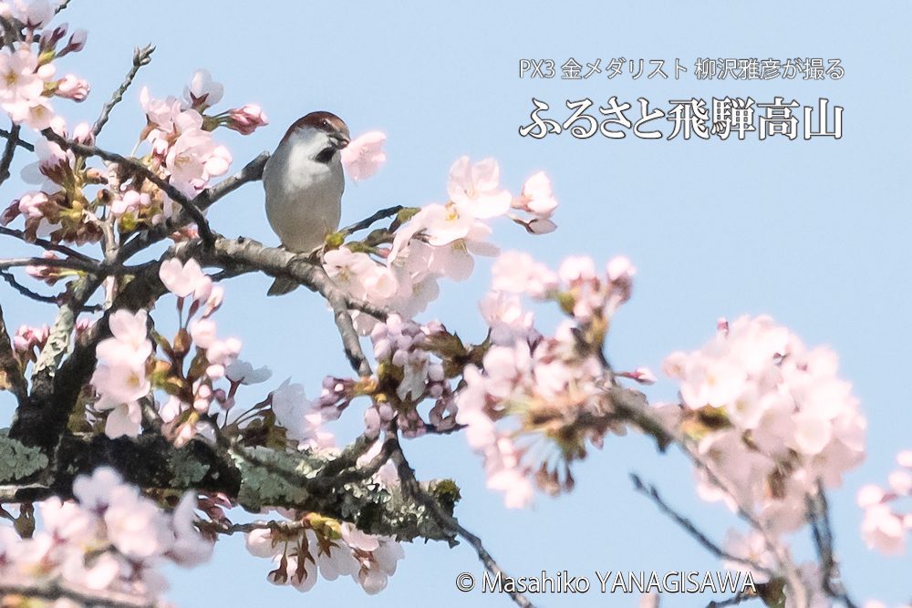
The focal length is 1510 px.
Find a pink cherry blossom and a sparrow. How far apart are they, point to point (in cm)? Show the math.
Pink cherry blossom: pixel (478, 188), depth ≈ 72.3 cm
Sparrow: pixel (306, 186), depth ≈ 100.6 cm
Difference in the image plane ≈ 11.2 cm
Depth difference = 100.6 - 72.3 = 28.3 cm
Straight-line distance = √(difference in the image plane² + depth difference²) = √(11.2² + 28.3²) = 30.4 cm
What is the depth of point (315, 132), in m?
1.042
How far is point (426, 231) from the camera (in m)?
0.744
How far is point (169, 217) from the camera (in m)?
0.870
